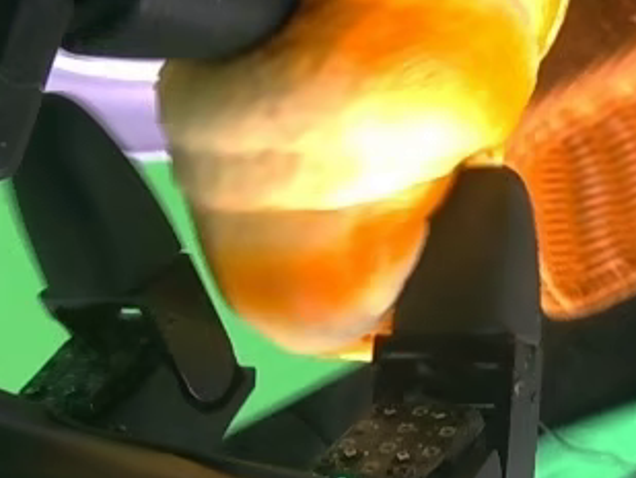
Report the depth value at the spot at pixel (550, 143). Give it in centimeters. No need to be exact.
Approximately 40 centimeters.

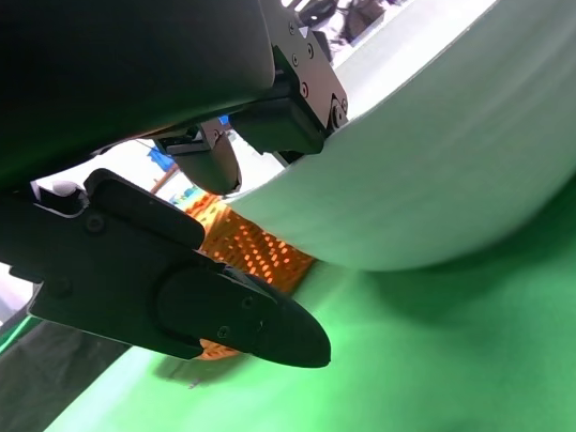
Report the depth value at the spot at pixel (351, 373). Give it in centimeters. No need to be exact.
Approximately 19 centimeters.

